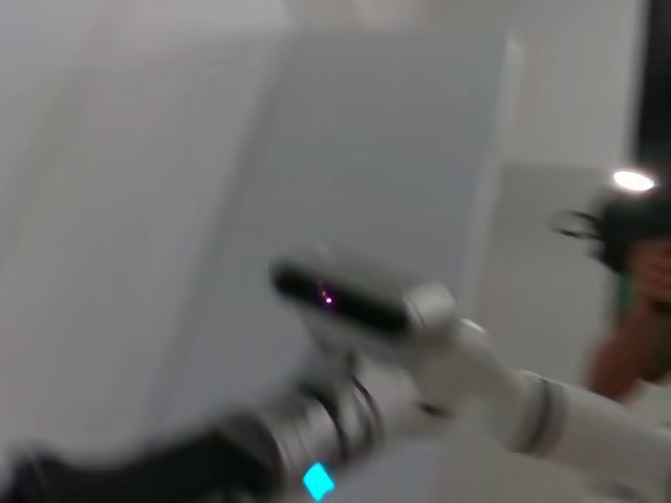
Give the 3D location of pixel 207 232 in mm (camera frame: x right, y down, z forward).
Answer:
(-175, -32, 921)

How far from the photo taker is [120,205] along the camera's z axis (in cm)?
76.1

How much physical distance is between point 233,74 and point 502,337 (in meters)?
1.114

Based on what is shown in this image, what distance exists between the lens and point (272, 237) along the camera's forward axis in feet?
2.947

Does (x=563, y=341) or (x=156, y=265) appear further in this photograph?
(x=563, y=341)

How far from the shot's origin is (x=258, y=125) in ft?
3.247

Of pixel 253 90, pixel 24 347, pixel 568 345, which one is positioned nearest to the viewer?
pixel 24 347

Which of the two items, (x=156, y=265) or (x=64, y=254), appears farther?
(x=156, y=265)

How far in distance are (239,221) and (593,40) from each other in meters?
1.661

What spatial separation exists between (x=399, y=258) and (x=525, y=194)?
47.12 inches

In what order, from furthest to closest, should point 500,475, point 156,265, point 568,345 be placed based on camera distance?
point 568,345 > point 500,475 > point 156,265

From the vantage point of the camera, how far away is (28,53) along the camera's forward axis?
0.599m

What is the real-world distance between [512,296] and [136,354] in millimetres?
1239

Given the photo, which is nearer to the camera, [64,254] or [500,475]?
[64,254]

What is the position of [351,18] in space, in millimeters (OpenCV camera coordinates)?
(38, -384, 1043)

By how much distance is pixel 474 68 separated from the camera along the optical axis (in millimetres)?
958

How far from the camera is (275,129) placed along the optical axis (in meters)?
0.980

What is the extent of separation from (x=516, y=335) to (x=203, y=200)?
1.117 meters

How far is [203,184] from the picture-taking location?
3.112 feet

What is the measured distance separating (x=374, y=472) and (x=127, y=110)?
0.519m

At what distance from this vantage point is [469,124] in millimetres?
919

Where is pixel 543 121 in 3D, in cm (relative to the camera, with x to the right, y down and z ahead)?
(67.0, -41.7, 200.6)

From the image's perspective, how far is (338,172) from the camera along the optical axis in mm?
924
